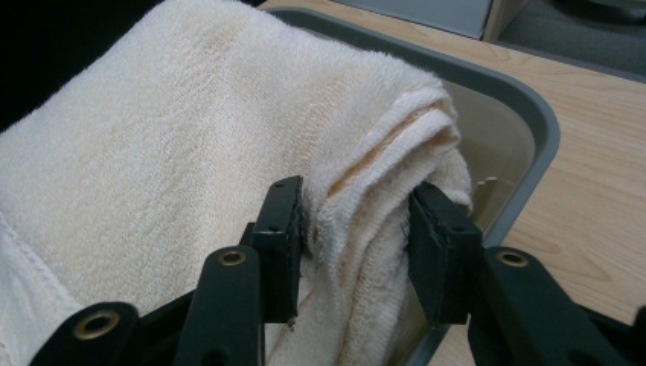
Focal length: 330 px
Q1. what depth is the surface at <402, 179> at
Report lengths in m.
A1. 0.092 metres, roughly.

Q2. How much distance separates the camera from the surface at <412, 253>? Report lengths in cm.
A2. The depth is 9.1 centimetres.

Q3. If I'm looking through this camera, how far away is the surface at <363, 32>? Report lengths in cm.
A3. 19.0 centimetres or so.

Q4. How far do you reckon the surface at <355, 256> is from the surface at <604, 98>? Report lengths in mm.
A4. It's about 285 millimetres.

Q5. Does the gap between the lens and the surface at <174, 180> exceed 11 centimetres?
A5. yes

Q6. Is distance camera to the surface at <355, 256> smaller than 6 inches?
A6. yes

